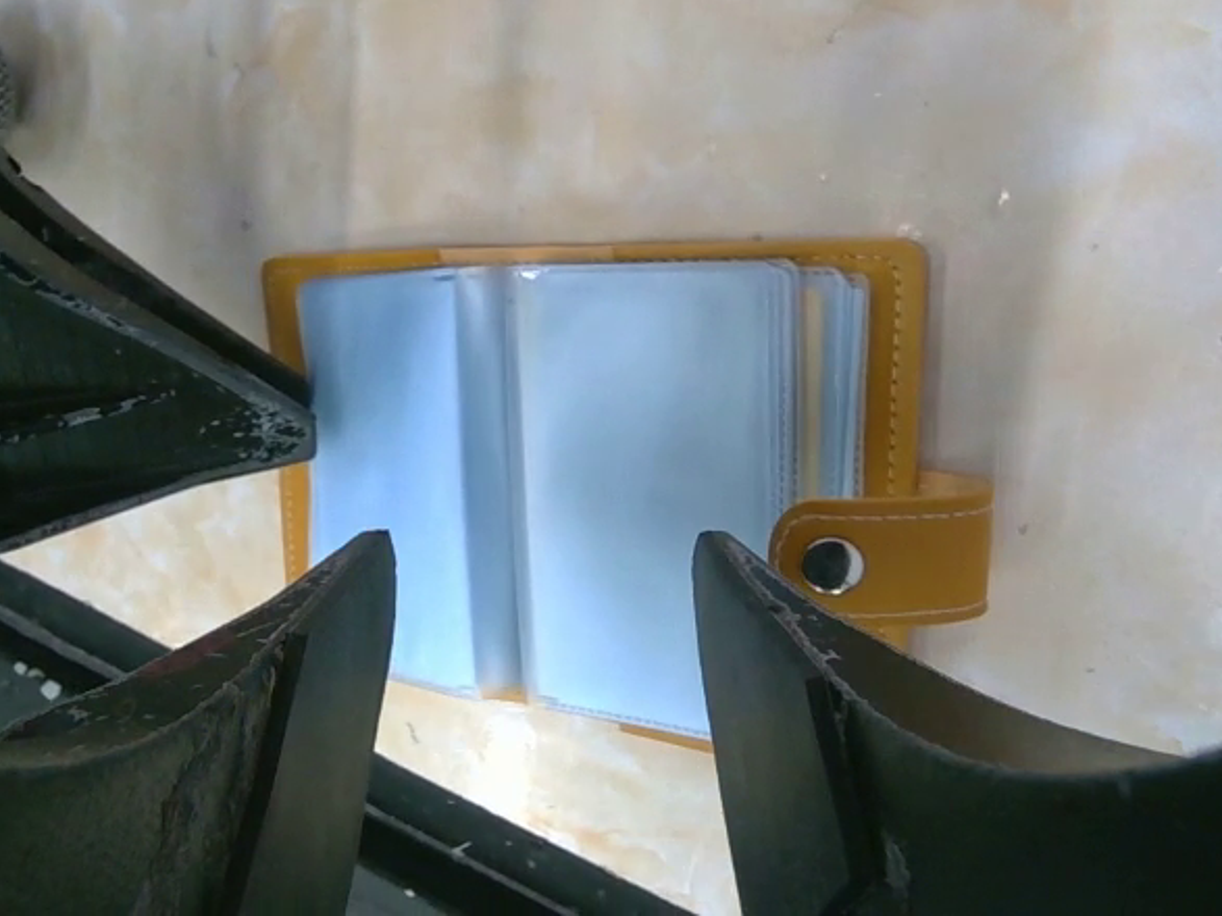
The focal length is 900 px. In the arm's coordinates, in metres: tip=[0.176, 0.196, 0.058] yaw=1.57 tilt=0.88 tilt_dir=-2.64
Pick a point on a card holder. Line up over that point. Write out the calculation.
Card holder: pixel (875, 540)
Spot straight below the gripper: (637, 505)
Error right in the picture ≈ 0.049 m
Error up in the picture ≈ 0.003 m
Picture right, in the arm's axes = (cos(yaw), sin(yaw)) = (cos(1.57), sin(1.57)) = (0.001, 1.000)
Picture up, in the arm's axes = (-sin(yaw), cos(yaw)) = (-1.000, 0.001)
Move = error right * picture right + error up * picture up = 0.049 * (0.001, 1.000) + 0.003 * (-1.000, 0.001) = (-0.003, 0.049) m
Goal = tip + move = (0.176, 0.196) + (-0.003, 0.049) = (0.173, 0.245) m
Length of the move = sqrt((-0.003)^2 + 0.049^2) = 0.049 m
Lined up to begin with (within 0.02 m)? 0.049 >= 0.02, so no
